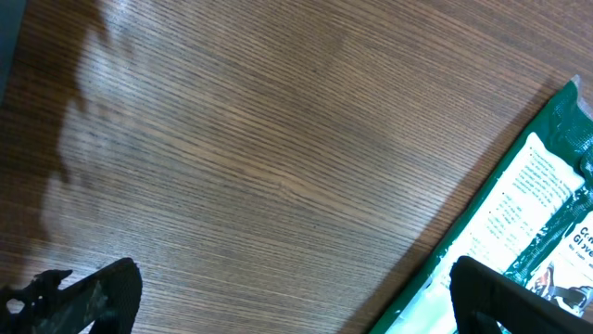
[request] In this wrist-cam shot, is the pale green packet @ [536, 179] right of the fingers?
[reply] yep
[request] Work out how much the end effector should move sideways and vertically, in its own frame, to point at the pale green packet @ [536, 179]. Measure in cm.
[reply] right by 16.3 centimeters; down by 2.5 centimeters
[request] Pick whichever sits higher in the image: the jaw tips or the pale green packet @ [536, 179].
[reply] the pale green packet @ [536, 179]
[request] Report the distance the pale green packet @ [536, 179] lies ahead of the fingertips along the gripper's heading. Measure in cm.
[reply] 10.9 centimeters
